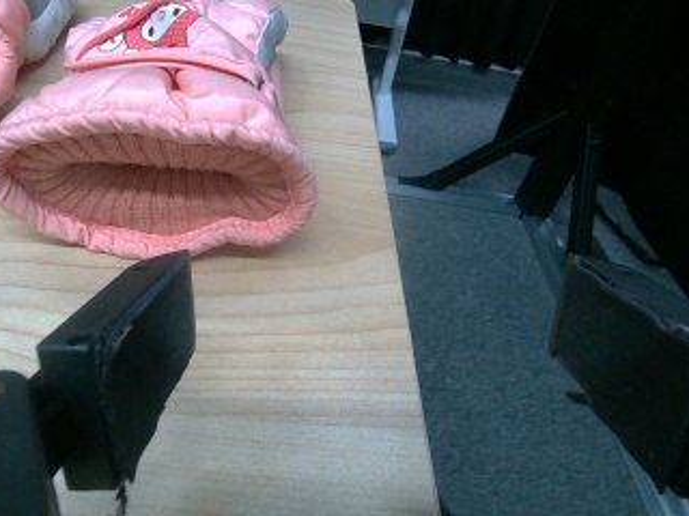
How far does the camera sit from the point at <623, 44> (cm)? Reply in plain English.
=> Depth: 100.0 cm.
In terms of distance from the camera, by what margin does the point at <153, 239> exceed the point at <125, 102> (cm)? Reply in plain English.
=> I'd say 3.0 cm.
Work out whether the pink padded glove at <162, 138> or the point at <405, 39> is the more distant one. Reply in plain English.
=> My answer is the point at <405, 39>.
I want to know how far the point at <26, 87> is from the camera. (in cm) Reply in plain English.
=> I'd estimate 22.4 cm.
